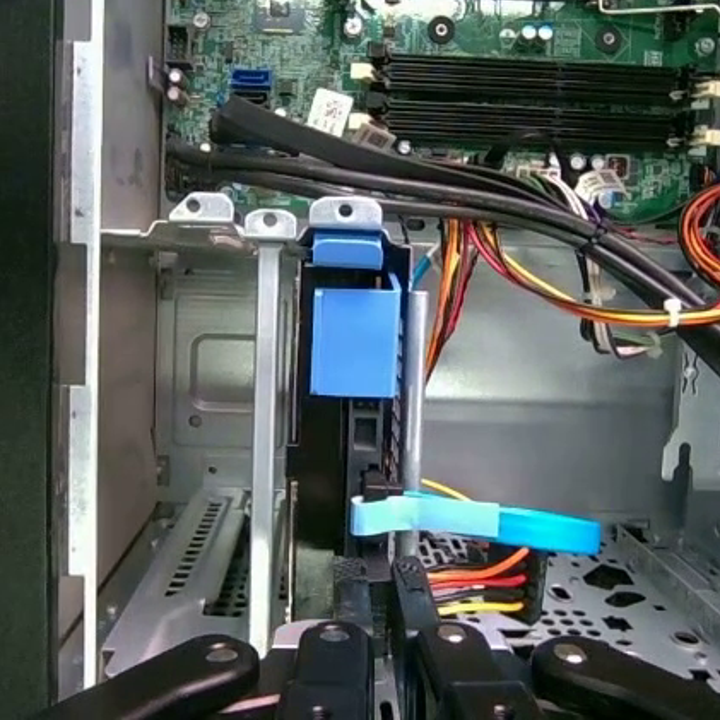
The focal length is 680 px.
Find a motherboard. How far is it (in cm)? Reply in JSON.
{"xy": [411, 26], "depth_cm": 29.6}
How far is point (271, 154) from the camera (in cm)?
24.2
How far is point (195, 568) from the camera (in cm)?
23.3
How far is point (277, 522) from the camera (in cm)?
17.2
